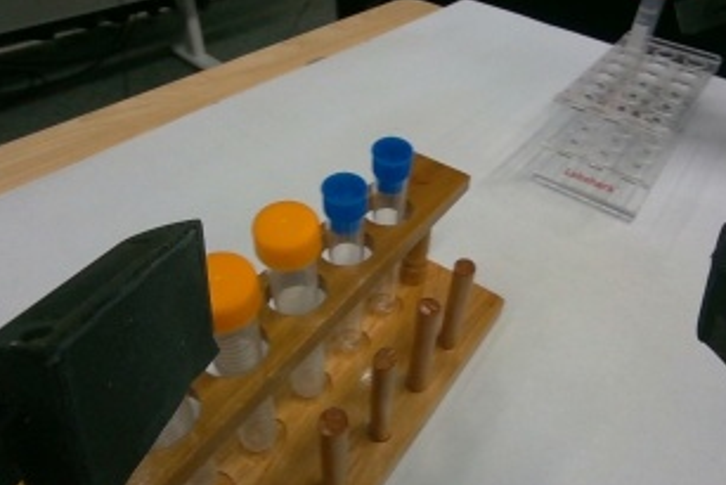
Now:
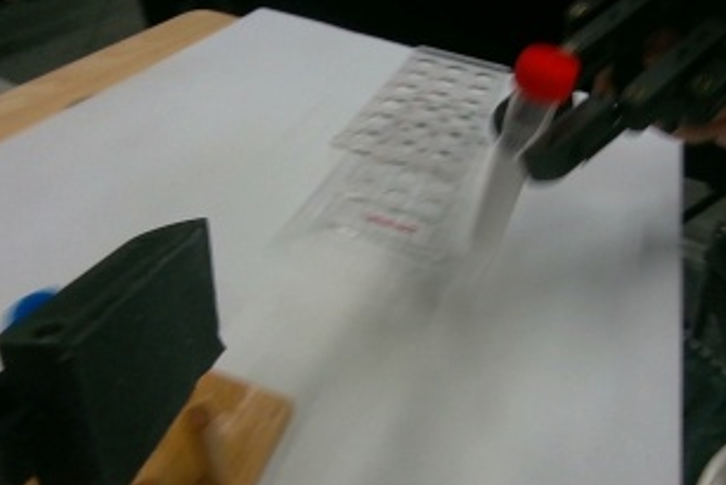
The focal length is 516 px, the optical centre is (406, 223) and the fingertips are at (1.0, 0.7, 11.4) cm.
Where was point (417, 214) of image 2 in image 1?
[618, 172]
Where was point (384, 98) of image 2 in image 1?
[598, 70]
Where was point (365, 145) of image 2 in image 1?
[583, 103]
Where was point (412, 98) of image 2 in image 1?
[623, 74]
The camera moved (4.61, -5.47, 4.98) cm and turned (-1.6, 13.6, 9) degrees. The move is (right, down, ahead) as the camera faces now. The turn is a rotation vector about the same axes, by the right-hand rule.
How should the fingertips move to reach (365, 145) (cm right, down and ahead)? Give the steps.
Same point in image 1: (583, 103)
Lens distortion: small
With the camera's turn undone = (583, 103) rotated by (1.6, -13.6, -9) degrees = (435, 78)
Shift in x = 435 - 365 = 70 px
Pixels from centre = 435 - 406 = 29 px
Depth = (focal length · move right - pixels from centre · move ahead) / shift = (516 · 4.61 - 29 · 4.98) / 70 = (2378.76 - 144.42) / 70 = 2234.34 / 70 = 31.9 cm
Right of the camera = (x - centre x) · depth / focal length = (365 - 406) · 31.9 / 516 = -2.5 cm
Down from the camera = (y - centre y) · depth / focal length = (145 - 223) · 31.9 / 516 = -4.8 cm
Offset = (right, down, depth) - fingertips = (-2.5, -4.8, 31.9) - (1.0, 0.7, 11.4) = (-3.5, -5.5, 20.5) cm
Would closing now pinch that exact spot? no
